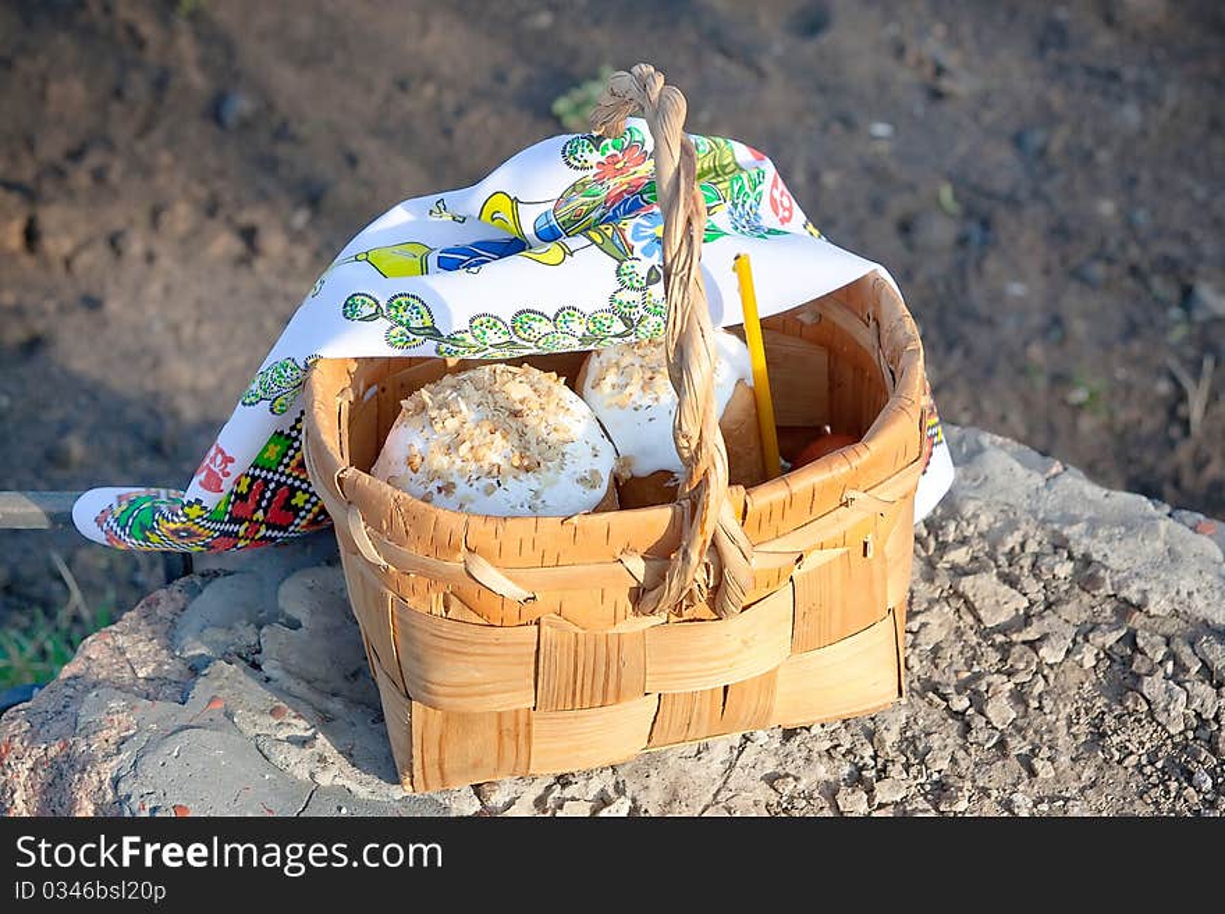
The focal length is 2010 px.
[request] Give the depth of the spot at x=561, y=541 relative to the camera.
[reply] Roughly 83.6 cm from the viewpoint.
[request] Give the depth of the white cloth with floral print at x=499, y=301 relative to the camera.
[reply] Roughly 96.3 cm from the viewpoint.
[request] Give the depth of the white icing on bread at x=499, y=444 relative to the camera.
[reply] Roughly 91.4 cm from the viewpoint.
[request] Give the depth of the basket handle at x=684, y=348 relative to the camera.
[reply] Roughly 81.0 cm from the viewpoint.
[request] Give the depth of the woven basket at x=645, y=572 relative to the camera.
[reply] Roughly 84.6 cm from the viewpoint.
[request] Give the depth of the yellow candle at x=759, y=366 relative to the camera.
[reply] Roughly 98.1 cm from the viewpoint.
